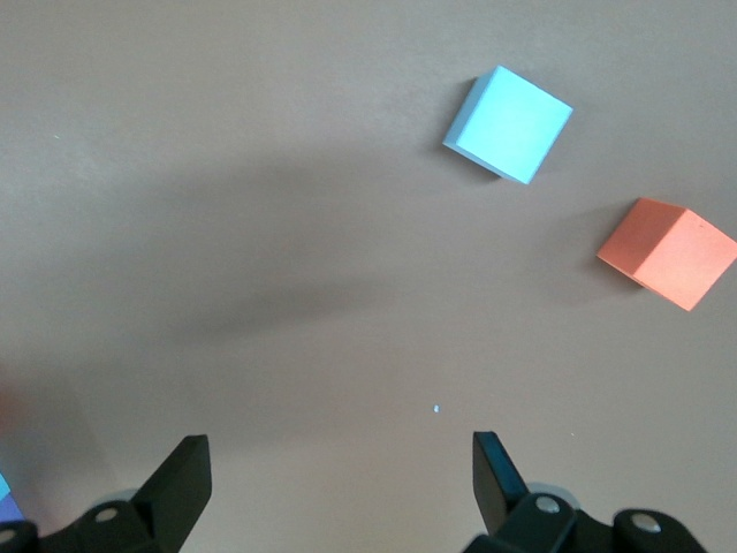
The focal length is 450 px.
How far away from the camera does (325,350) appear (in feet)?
1.388

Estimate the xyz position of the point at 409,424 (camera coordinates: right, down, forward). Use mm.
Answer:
(39, 148, 450)

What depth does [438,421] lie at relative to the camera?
0.449 meters

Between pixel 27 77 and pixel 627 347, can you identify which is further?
pixel 627 347

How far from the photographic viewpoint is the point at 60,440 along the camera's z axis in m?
0.449

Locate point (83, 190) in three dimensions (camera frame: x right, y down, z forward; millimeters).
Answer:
(-243, -74, 373)

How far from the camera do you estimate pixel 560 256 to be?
1.305 ft

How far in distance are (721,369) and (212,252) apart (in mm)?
500

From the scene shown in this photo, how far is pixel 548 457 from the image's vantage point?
1.526ft

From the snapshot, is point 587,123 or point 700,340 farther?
point 700,340

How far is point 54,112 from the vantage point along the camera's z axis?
354 mm

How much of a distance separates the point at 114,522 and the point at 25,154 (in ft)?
1.252

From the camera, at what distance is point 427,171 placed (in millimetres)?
373

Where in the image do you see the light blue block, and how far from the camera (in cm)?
[509, 122], 30.6 cm

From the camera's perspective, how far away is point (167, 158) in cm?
36.7

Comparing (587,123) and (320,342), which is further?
(320,342)

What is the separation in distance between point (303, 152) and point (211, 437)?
29.8 centimetres

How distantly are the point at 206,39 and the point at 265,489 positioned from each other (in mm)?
429
